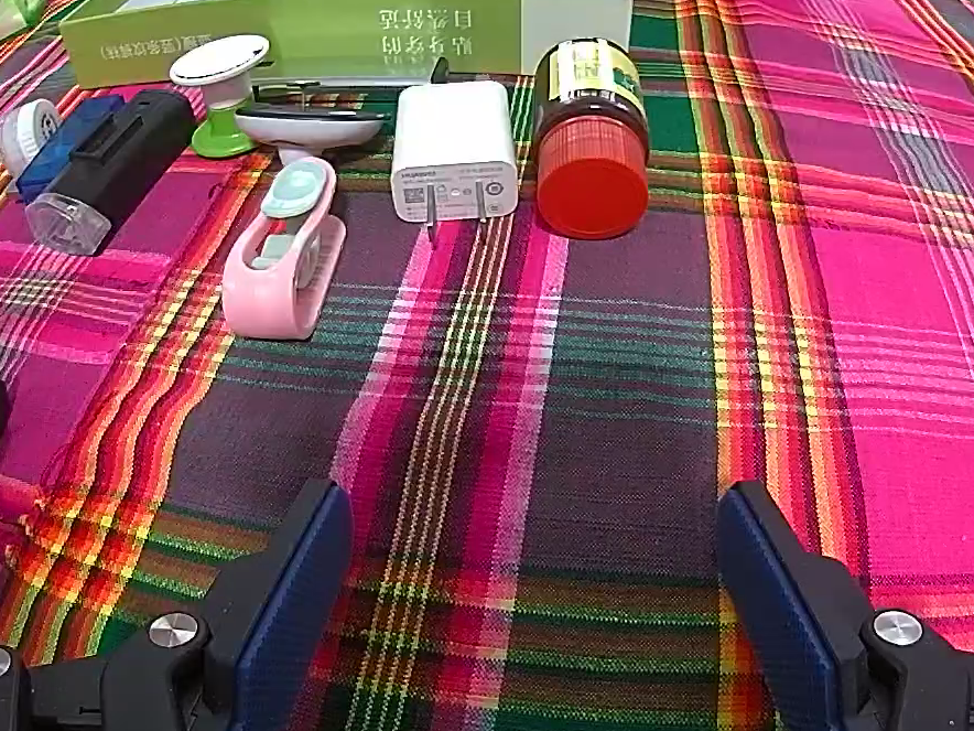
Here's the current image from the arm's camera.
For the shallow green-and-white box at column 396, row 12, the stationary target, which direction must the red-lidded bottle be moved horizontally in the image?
left
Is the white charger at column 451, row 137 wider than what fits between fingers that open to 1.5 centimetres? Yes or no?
yes
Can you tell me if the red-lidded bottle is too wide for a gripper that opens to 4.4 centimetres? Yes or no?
no
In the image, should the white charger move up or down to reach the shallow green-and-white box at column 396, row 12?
up
